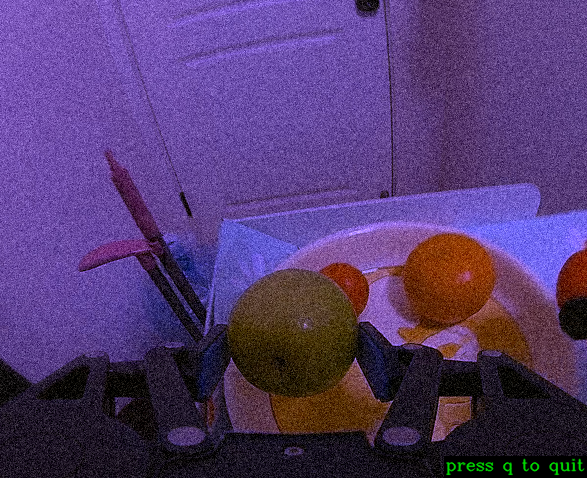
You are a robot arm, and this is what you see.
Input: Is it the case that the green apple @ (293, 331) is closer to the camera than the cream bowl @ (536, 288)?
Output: Yep
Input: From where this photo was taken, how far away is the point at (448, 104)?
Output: About 1044 mm
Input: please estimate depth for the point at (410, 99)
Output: About 1052 mm
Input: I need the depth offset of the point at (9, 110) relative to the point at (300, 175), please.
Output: About -736 mm
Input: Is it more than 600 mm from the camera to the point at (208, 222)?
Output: Yep
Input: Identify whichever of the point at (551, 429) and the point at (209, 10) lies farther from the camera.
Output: The point at (209, 10)
